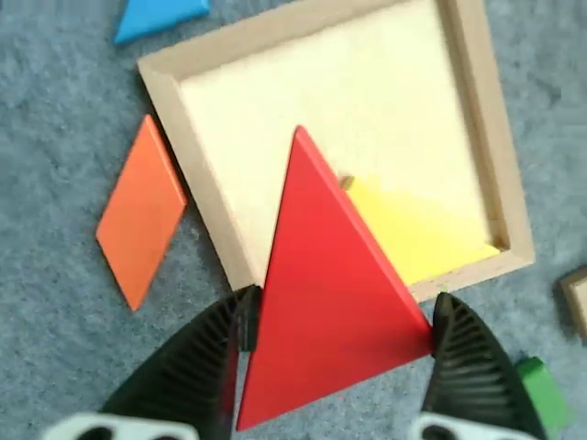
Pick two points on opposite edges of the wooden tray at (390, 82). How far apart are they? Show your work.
Actual size ≈ 12.0 cm
Opposite edges: (189, 185), (506, 119)
Size in the image = √((506 - 189)² + (185 - 119)²) = 324 px
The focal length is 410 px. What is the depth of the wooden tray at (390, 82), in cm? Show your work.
Depth = focal length × actual size / size in the image = 410 × 12.0 / 324 = 15.2 cm
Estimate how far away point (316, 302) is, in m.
0.106
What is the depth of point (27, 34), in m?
0.144
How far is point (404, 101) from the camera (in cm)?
15.7
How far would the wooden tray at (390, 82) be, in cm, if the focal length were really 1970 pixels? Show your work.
Depth = focal length × actual size / size in the image = 1970 × 12.0 / 324 = 73.0 cm
